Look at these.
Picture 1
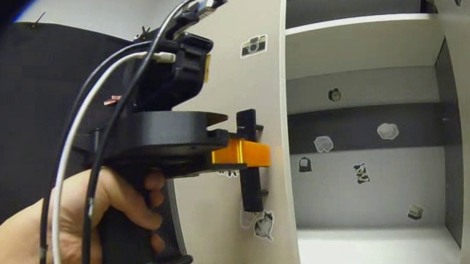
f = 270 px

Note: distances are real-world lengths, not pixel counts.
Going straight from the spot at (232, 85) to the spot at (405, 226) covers 473 mm.
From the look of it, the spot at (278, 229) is 304 mm from the camera.
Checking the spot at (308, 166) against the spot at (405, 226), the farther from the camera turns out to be the spot at (308, 166).
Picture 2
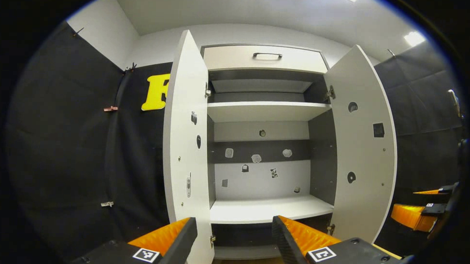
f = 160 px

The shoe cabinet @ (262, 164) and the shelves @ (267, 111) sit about 313 mm from each other.
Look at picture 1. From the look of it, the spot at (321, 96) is 608 mm from the camera.
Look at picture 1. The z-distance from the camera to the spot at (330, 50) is 492 mm.
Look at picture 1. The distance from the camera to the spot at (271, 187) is 313 mm.
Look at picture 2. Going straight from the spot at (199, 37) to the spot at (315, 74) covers 1076 mm.
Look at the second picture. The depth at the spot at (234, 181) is 744 mm.
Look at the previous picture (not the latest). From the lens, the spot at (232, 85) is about 368 mm away.
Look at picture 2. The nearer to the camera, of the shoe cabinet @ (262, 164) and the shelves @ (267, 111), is the shelves.
